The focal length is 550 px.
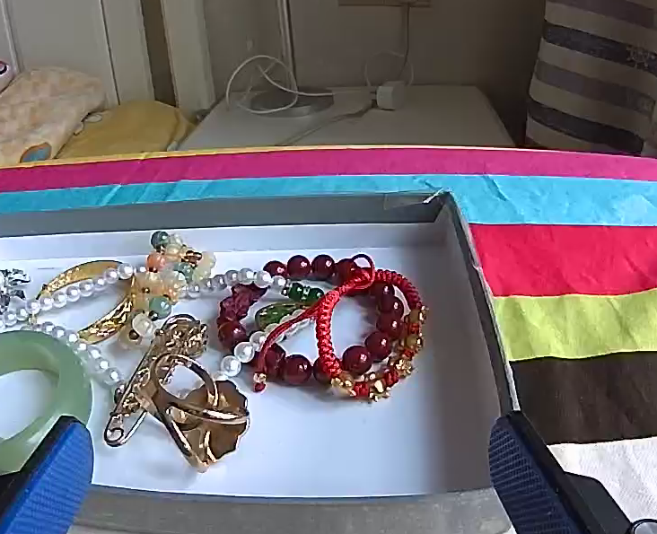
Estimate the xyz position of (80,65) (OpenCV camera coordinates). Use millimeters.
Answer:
(-505, -419, 1009)

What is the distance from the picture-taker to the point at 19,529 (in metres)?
0.07

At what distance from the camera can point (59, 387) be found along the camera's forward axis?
187 mm

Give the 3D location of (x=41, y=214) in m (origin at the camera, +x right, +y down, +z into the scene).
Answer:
(-0.162, -0.030, 0.283)

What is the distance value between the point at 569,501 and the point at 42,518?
0.292 ft

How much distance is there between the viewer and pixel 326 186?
349mm

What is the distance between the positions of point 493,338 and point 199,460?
0.11 m

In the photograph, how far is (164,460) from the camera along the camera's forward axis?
179 millimetres

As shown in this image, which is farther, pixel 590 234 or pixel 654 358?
pixel 590 234

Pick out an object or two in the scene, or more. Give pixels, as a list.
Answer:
- pale green bangle [4, 398]

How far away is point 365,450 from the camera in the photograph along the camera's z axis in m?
0.18

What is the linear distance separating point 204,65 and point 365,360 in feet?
3.06

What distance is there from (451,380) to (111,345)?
14.3 centimetres

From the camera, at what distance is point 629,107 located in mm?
653

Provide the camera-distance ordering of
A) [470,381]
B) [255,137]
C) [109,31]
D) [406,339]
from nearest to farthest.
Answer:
[470,381]
[406,339]
[255,137]
[109,31]

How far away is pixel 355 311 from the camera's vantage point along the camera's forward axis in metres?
0.24

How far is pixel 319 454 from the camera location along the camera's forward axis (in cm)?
18.1

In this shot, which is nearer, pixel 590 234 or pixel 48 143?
pixel 590 234
